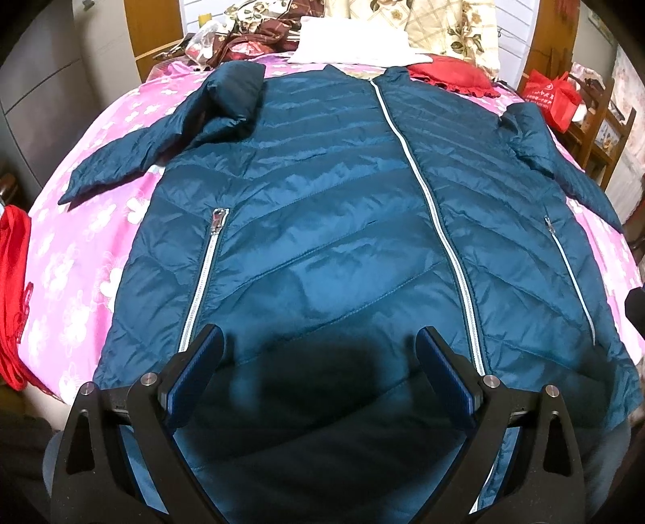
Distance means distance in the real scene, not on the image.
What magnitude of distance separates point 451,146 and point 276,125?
24.1 centimetres

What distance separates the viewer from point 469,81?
53.4 centimetres

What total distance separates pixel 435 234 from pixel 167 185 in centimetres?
27.3

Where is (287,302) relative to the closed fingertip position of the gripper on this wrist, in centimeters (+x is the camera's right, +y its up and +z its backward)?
(-2.1, 0.9, -3.5)

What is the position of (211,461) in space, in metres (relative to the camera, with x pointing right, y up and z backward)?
(-0.064, -0.117, -0.102)

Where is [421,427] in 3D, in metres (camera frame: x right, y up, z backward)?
(0.060, -0.096, -0.114)

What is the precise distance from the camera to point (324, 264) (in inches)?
7.09

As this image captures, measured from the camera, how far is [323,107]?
0.33m

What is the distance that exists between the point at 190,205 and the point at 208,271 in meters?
0.08

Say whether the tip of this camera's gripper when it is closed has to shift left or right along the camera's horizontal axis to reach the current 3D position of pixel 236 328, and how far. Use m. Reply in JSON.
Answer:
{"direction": "left", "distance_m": 0.054}

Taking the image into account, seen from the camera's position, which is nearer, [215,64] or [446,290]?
[446,290]

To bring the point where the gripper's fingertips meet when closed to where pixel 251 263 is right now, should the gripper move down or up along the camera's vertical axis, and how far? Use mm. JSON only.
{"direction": "up", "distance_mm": 35}

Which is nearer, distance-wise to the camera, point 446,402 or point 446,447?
point 446,402

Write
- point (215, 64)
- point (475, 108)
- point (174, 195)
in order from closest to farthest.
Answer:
point (174, 195), point (475, 108), point (215, 64)

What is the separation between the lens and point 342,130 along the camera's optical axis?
0.941ft

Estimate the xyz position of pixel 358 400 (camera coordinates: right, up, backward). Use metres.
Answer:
(0.023, -0.079, -0.128)

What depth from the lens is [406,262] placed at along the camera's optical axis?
0.18 metres

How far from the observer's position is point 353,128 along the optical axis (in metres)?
0.29

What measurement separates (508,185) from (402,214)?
185 millimetres

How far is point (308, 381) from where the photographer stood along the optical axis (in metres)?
0.14

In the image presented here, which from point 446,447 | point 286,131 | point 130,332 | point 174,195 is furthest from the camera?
point 286,131

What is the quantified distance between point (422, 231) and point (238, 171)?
195 millimetres

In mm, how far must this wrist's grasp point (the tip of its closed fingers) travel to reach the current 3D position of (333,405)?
47

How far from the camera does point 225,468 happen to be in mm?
100

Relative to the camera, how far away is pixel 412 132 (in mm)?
293

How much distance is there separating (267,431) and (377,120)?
1.227ft
